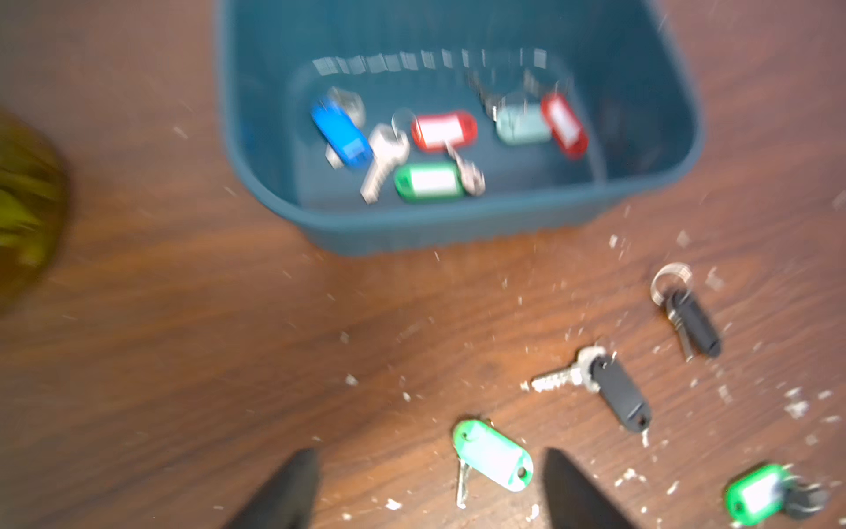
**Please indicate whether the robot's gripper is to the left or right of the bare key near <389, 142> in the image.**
right

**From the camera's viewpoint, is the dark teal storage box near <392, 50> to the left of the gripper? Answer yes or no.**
yes

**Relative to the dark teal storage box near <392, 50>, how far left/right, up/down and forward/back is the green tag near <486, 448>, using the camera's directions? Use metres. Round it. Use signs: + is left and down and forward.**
-0.06, +0.25, -0.06

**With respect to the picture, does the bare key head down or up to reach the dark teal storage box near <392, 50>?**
up

